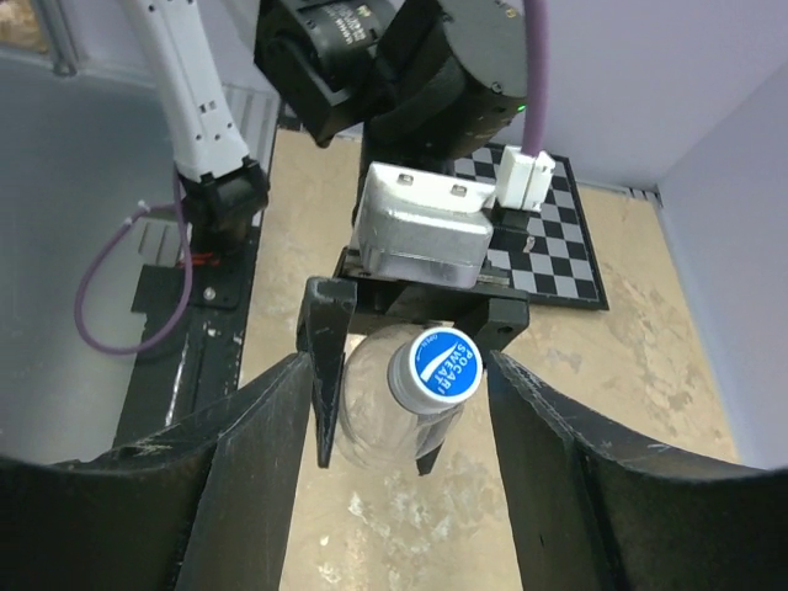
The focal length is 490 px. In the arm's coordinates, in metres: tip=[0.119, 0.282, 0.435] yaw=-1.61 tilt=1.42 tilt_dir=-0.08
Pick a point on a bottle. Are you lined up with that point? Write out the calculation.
Bottle: pixel (411, 376)
Where the gripper would land if lowered straight down: (293, 519)
Error right in the picture: about 0.011 m
Error up in the picture: about 0.005 m
Picture right, in the arm's axes = (cos(yaw), sin(yaw)) = (cos(-1.61), sin(-1.61)) = (-0.039, -0.999)
Picture up, in the arm's axes = (-sin(yaw), cos(yaw)) = (0.999, -0.039)
Move = error right * picture right + error up * picture up = 0.011 * (-0.039, -0.999) + 0.005 * (0.999, -0.039) = (0.005, -0.011) m
Goal = tip + move = (0.119, 0.282) + (0.005, -0.011) = (0.124, 0.271) m
Distance to move = sqrt(0.005^2 + (-0.011)^2) = 0.012 m
Lined up (within 0.02 m)? 0.012 < 0.02, so yes
